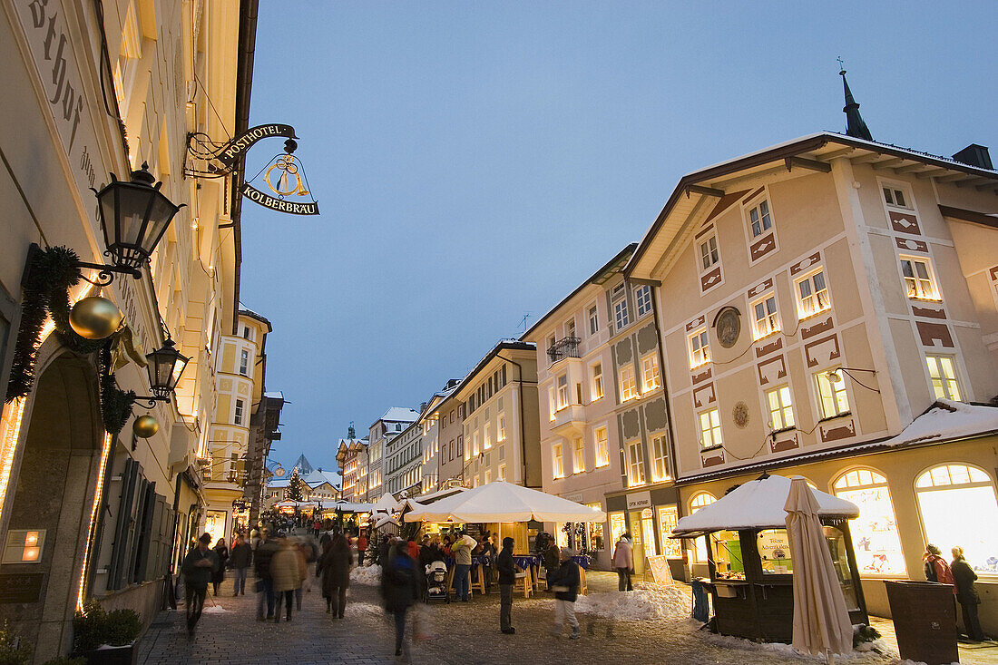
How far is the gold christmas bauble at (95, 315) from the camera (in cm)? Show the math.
Edge pixels: (69, 317), (122, 317)
Real size ≈ 32.8 cm
Size in the image = 122 - 69 = 53 px
Focal length ≈ 640 px
Depth = focal length · real size / size in the image = 640 · 32.8 / 53 = 396.1 cm
